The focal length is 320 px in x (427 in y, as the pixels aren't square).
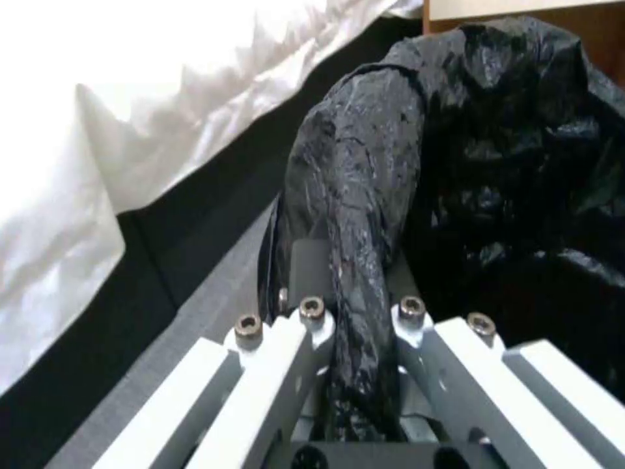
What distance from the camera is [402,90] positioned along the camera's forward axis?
0.13m

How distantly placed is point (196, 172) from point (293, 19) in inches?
7.31

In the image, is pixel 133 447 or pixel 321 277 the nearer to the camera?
pixel 133 447

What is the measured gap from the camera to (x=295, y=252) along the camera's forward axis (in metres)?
0.12

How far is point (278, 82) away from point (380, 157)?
1.042 ft

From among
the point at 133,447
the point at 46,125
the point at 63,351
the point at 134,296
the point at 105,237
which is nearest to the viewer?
the point at 133,447

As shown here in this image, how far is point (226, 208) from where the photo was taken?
419 mm

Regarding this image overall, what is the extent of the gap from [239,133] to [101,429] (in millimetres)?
269

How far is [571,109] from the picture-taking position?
0.504 ft

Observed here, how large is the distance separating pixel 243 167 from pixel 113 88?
0.22 meters

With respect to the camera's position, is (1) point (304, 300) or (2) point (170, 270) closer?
(1) point (304, 300)

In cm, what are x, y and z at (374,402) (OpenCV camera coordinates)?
(1.7, 3.3, 8.3)

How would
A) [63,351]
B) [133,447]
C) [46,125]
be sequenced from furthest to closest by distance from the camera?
[63,351] → [46,125] → [133,447]

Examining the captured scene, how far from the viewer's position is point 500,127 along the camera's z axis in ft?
0.52

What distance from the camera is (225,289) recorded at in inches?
16.08

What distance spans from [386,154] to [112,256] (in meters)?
0.23

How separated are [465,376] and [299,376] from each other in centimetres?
4.0

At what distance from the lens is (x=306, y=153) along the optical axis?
0.450ft

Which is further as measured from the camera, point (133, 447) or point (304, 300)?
point (304, 300)

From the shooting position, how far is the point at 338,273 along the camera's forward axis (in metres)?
0.10

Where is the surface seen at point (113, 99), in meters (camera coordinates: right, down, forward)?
(-0.136, -0.069, 0.216)

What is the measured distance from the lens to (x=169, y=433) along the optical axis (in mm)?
63

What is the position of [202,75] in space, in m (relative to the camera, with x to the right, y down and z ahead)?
(-0.098, -0.107, 0.284)
